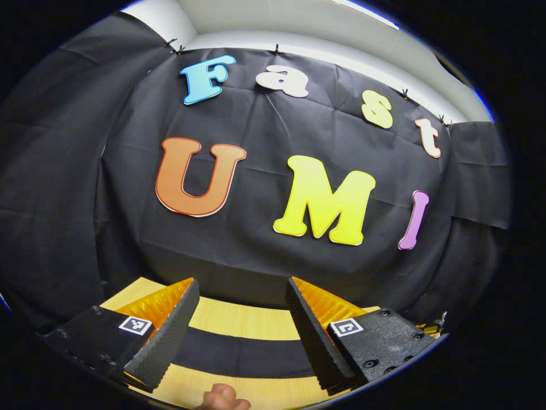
Compute the depth of point 358,231 in camera coordinates. Use inches.
Answer: 23.4 inches
Compute the depth of point 398,257 in camera coordinates. Use inches.
Answer: 24.2 inches
Compute the depth of point 354,263 in camera coordinates. Use inches.
Answer: 23.2 inches
Compute the depth of point 129,299 in camera coordinates. Use inches.
Answer: 14.7 inches
Compute the depth of point 251,160 in camera coordinates. Use inches.
Answer: 22.8 inches
